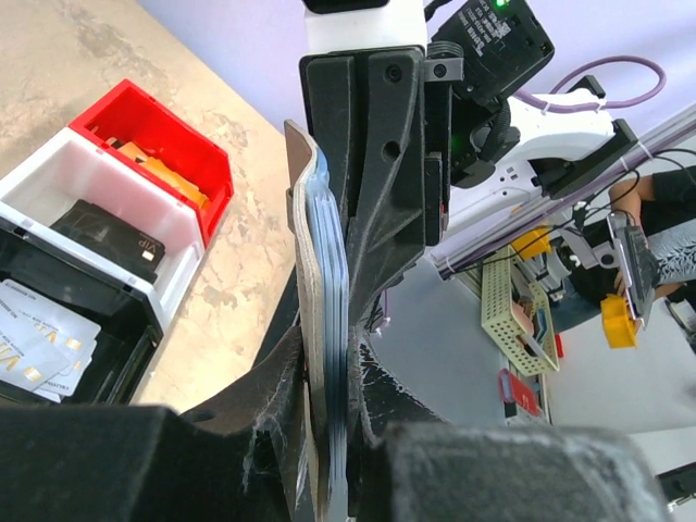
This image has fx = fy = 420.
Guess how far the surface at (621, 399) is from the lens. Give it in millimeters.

around 2533 mm

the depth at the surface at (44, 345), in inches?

around 13.9 in

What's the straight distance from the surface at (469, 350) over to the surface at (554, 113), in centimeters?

around 58.6 cm

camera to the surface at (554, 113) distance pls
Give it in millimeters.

around 404 mm

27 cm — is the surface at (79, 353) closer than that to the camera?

nope

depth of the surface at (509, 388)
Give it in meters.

around 0.897 m

